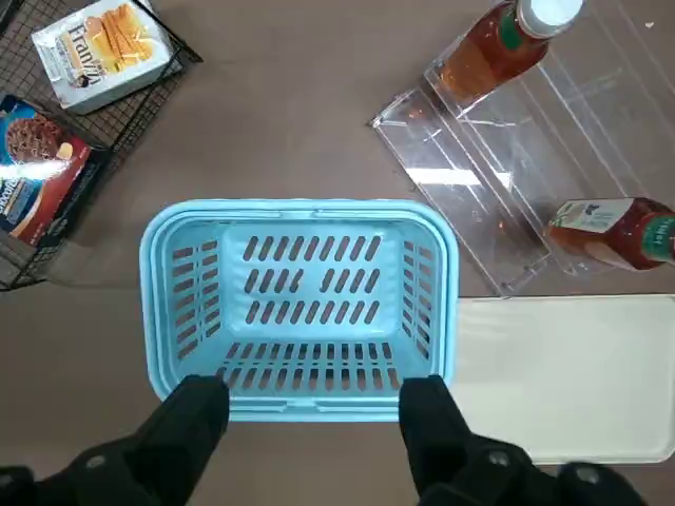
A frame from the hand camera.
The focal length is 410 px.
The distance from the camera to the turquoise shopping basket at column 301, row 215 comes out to 41cm.
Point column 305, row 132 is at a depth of 56cm.
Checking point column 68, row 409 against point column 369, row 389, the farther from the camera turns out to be point column 68, row 409.
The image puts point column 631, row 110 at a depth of 56cm.
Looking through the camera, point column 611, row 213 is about 40cm away.
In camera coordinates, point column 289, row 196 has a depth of 58cm.
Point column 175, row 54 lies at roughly 51cm from the camera.
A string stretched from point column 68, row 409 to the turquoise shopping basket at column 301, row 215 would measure 51cm.
